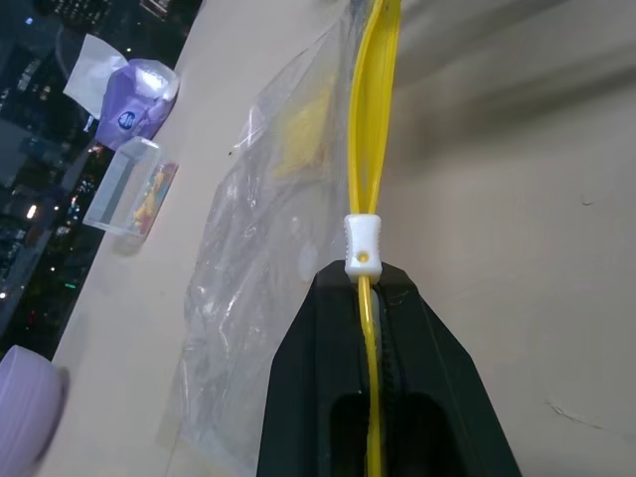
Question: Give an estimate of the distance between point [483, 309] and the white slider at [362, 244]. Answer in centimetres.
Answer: That's roughly 5.0 centimetres.

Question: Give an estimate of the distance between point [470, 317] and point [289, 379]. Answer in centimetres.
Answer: That's roughly 6.8 centimetres.

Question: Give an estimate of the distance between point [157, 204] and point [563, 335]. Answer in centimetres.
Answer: That's roughly 36.7 centimetres.

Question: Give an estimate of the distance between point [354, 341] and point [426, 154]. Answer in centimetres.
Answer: That's roughly 10.5 centimetres.

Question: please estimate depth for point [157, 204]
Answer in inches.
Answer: 15.1 inches.

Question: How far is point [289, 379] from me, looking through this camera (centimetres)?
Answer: It's 6.3 centimetres away.

